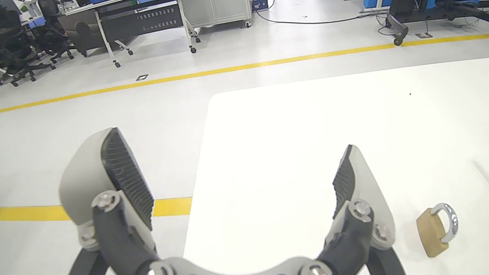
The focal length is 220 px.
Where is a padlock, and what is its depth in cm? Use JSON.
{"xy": [432, 235], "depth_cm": 22.2}
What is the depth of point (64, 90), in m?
2.623
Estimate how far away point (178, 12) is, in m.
2.610
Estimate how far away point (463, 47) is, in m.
1.695
